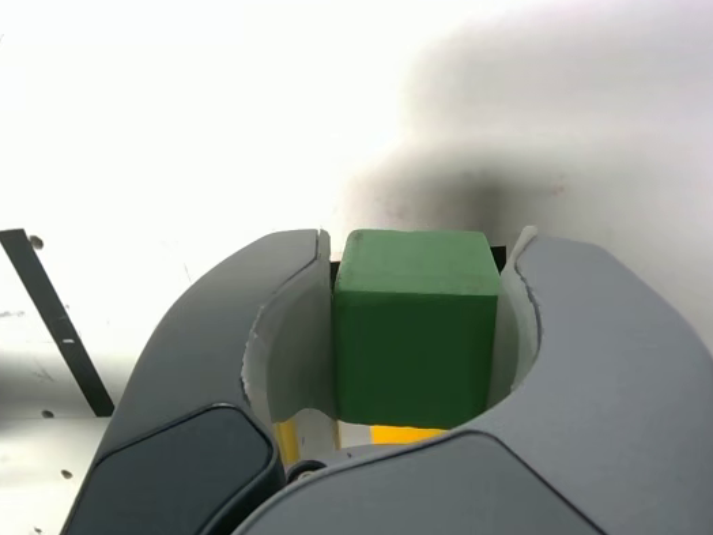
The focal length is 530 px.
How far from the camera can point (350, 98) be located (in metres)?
0.248

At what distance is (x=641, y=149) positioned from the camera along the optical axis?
24.7cm

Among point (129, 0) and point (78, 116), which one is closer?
point (129, 0)

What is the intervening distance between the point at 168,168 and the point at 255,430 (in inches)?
9.10

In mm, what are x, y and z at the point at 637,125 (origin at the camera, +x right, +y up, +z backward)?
(124, 62, -243)

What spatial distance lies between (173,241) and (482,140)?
0.172 metres

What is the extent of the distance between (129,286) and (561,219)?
0.798ft

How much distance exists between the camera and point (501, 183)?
26.1cm

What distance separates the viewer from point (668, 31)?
22.4cm

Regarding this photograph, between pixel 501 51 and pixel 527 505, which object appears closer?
pixel 527 505

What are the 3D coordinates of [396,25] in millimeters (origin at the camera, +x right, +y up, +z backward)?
(17, 103, -231)

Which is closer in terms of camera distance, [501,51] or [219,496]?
[219,496]

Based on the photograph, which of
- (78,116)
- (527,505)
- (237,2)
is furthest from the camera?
(78,116)

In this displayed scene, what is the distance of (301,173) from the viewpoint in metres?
0.267

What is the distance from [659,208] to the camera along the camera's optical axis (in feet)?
0.853

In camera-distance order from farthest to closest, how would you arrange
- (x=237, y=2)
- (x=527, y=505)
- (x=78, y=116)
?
(x=78, y=116), (x=237, y=2), (x=527, y=505)

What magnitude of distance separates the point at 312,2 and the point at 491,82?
0.280ft

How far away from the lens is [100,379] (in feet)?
1.156

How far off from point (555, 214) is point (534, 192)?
0.053 feet

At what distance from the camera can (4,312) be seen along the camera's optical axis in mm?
332

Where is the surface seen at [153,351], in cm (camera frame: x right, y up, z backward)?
(-3.3, -1.4, -8.4)

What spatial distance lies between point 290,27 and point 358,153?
6.3 cm

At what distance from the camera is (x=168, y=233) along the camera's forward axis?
292mm
